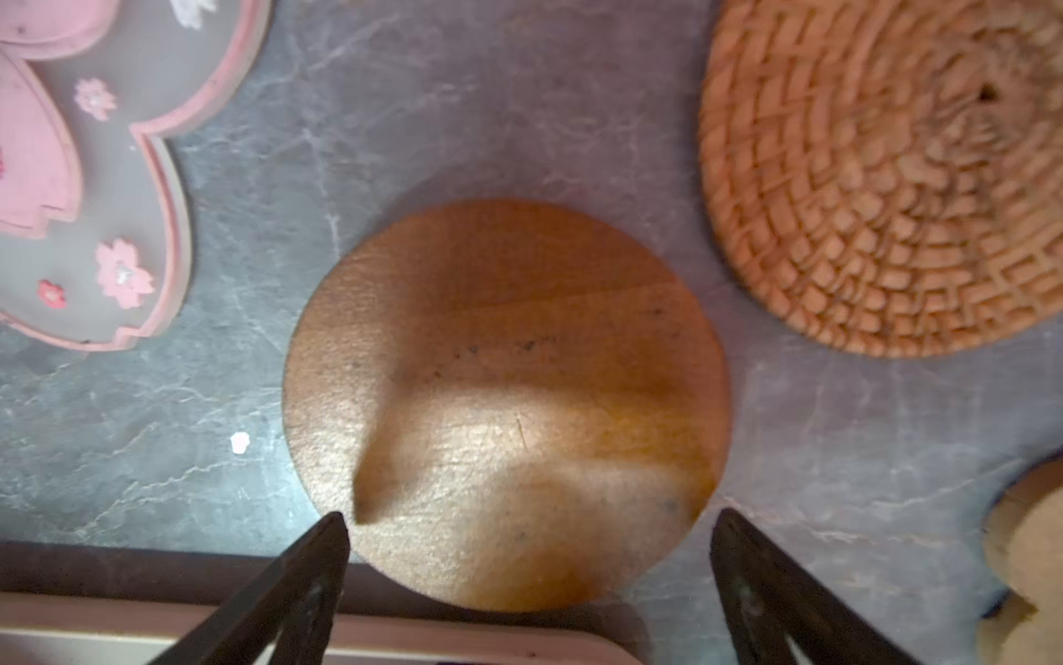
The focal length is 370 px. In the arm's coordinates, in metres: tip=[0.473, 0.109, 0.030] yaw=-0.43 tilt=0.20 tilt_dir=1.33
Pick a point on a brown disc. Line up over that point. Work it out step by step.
Brown disc: at (883, 112)
Going straight down, the gripper lands at: (527, 519)
Error right in the image ≈ 0.071 m
Error up in the image ≈ 0.093 m
Image right, in the arm's axes = (cos(yaw), sin(yaw)) = (cos(-0.43), sin(-0.43)) = (0.909, -0.417)
Image up, in the arm's axes = (-sin(yaw), cos(yaw)) = (0.417, 0.909)
Move = error right × image right + error up × image up = 0.071 × (0.909, -0.417) + 0.093 × (0.417, 0.909) = (0.103, 0.055) m
Target = tip + move = (0.473, 0.109) + (0.103, 0.055) = (0.576, 0.164) m
Length of the move = √(0.103² + 0.055²) = 0.117 m
Lined up before moving (within 0.02 m)? 0.117 ≥ 0.02, so no
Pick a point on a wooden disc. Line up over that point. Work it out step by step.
Wooden disc: at (507, 393)
Going straight down, the gripper lands at: (527, 519)
Error right in the image ≈ -0.005 m
Error up in the image ≈ 0.035 m
Image right, in the arm's axes = (cos(yaw), sin(yaw)) = (cos(-0.43), sin(-0.43)) = (0.909, -0.417)
Image up, in the arm's axes = (-sin(yaw), cos(yaw)) = (0.417, 0.909)
Move = error right × image right + error up × image up = -0.005 × (0.909, -0.417) + 0.035 × (0.417, 0.909) = (0.010, 0.034) m
Target = tip + move = (0.473, 0.109) + (0.010, 0.034) = (0.483, 0.143) m
Length of the move = √(0.010² + 0.034²) = 0.035 m
Lined up before moving (within 0.02 m)? 0.035 ≥ 0.02, so no
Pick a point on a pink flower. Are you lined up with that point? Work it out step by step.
Pink flower: at (123, 280)
Going straight down, the gripper lands at: (527, 519)
Error right in the image ≈ -0.100 m
Error up in the image ≈ 0.059 m
Image right, in the arm's axes = (cos(yaw), sin(yaw)) = (cos(-0.43), sin(-0.43)) = (0.909, -0.417)
Image up, in the arm's axes = (-sin(yaw), cos(yaw)) = (0.417, 0.909)
Move = error right × image right + error up × image up = -0.100 × (0.909, -0.417) + 0.059 × (0.417, 0.909) = (-0.066, 0.095) m
Target = tip + move = (0.473, 0.109) + (-0.066, 0.095) = (0.407, 0.204) m
Length of the move = √((-0.066)² + 0.095²) = 0.116 m
Lined up (within 0.02 m)? 0.116 ≥ 0.02, so no
